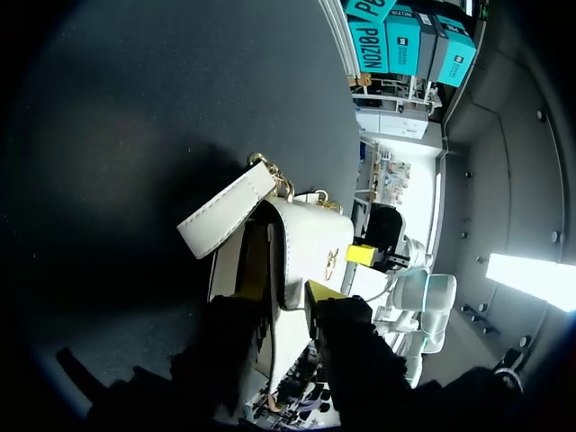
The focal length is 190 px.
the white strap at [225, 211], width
0.7 inches

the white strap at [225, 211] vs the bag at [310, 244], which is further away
the bag

